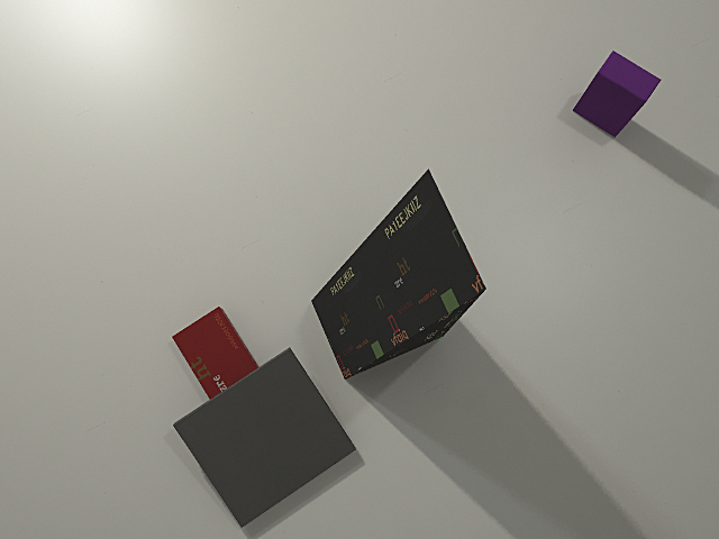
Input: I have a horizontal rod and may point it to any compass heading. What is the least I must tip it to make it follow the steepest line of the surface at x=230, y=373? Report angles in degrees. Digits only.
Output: 0
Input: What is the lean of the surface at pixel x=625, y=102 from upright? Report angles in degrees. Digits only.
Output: 0
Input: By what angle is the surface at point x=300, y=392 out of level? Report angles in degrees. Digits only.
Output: 13
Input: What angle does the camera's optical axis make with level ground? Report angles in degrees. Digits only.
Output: 78
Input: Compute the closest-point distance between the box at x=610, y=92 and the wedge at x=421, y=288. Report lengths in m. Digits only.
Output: 0.179
